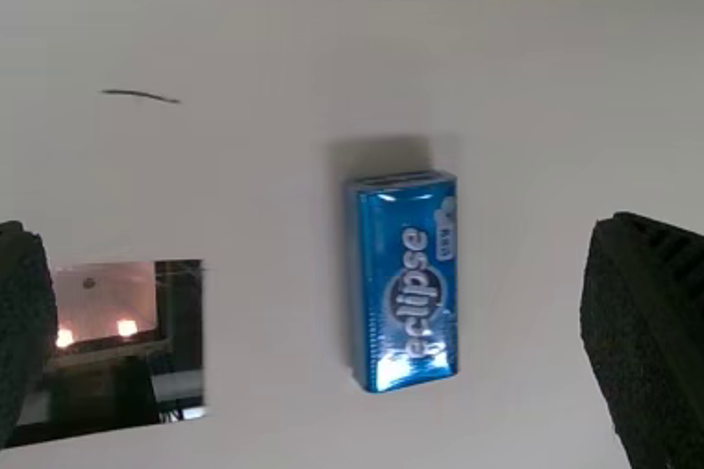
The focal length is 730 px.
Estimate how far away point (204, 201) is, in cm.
24.4
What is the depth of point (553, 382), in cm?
31.5
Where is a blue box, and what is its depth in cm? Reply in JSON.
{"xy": [399, 214], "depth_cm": 25.0}
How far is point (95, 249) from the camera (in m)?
0.233
